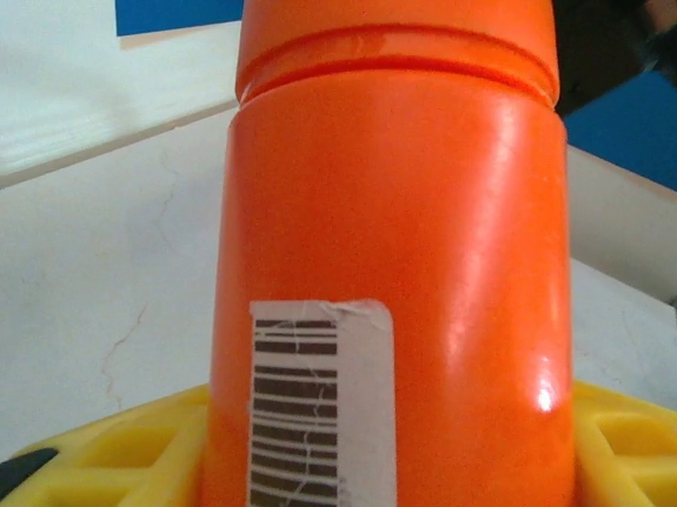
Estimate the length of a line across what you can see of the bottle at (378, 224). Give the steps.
Actual size: about 4.8 cm
Opposite edges: (221, 224), (568, 224)
Size in pixels = 568 - 221 = 347 px
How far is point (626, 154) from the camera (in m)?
0.61
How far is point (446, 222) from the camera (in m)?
0.05
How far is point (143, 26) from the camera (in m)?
0.54
